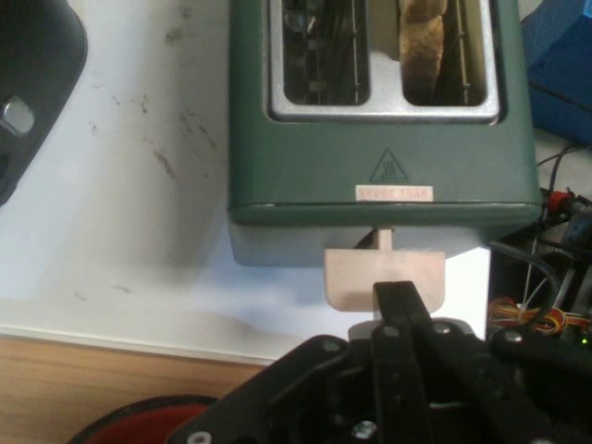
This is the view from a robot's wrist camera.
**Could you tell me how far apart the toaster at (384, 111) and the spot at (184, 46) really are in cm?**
Roughly 21.7 centimeters.

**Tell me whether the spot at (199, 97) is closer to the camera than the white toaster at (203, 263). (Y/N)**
Not in view.

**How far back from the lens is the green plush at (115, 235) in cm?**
No green plush in view.

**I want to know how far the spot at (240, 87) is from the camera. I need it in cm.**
Roughly 22.1 centimeters.

